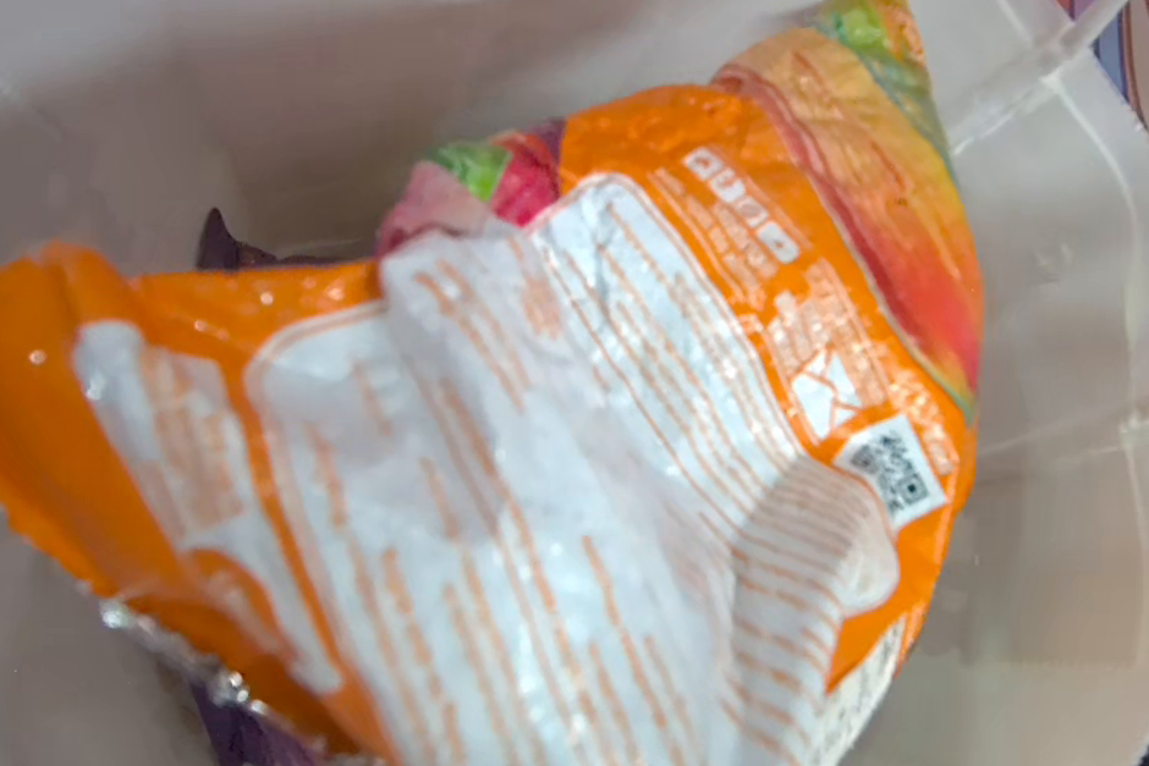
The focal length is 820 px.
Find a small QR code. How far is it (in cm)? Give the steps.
Position in the image: (885, 458)
Edge pixels: (866, 431), (911, 520)
Size in pixels = √((911 − 866)² + (520 − 431)²) = 100 px
Physical size ≈ 1.2 cm
Distance = focal length × physical size ÷ size in pixels = 820 × 1.2 ÷ 100 = 9.8 cm
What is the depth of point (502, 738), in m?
0.06
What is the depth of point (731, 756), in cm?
6.6
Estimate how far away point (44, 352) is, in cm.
6.2
